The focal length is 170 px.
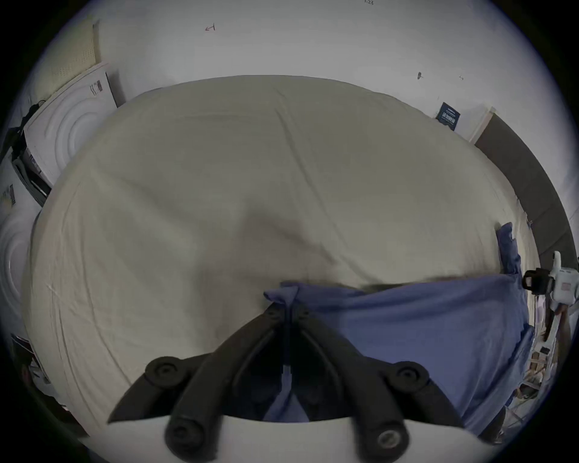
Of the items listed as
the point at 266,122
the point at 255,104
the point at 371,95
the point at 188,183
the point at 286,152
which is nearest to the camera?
the point at 188,183

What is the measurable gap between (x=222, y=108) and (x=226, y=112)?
1.28 inches

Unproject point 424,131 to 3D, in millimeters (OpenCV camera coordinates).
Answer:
(395, -297, 341)

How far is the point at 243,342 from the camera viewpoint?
0.222ft

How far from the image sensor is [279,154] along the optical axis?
18.0 cm

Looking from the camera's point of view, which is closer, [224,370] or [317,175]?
[224,370]

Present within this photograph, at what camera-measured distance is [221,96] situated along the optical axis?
29.7cm

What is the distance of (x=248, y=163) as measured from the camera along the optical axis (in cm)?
16.9

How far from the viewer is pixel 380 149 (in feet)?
0.709

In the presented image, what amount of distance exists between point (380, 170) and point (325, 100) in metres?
0.262

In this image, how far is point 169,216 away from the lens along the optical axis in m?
0.133

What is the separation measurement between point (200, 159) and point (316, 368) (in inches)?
8.51

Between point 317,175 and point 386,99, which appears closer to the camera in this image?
point 317,175

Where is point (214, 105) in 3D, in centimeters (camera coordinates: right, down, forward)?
(-15.1, -25.5, 26.2)

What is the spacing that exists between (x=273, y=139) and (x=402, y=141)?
0.251 metres

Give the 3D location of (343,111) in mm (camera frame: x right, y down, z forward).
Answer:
(110, -247, 285)

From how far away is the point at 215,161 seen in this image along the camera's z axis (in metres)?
0.168

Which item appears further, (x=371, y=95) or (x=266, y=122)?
(x=371, y=95)

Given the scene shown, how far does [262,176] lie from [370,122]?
27.8cm

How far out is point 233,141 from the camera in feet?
0.622

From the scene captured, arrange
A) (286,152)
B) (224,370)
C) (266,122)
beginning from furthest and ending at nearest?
(266,122)
(286,152)
(224,370)

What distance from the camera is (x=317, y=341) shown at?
0.069 meters

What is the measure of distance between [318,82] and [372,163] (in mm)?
499
